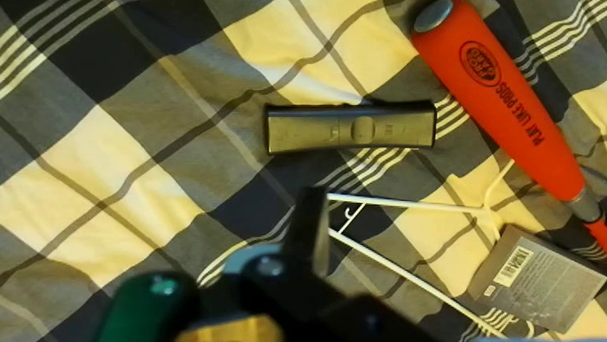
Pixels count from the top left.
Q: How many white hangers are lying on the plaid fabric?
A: One hanger
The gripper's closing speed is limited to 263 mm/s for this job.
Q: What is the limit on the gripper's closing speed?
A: The gripper's closing speed is limited to 263 mm/s.
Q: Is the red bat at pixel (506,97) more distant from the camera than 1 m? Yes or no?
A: No
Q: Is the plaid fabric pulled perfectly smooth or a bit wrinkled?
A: A bit wrinkled
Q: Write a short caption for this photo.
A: Several household items lie scattered on plaid bedding, seen from just behind a gripper.
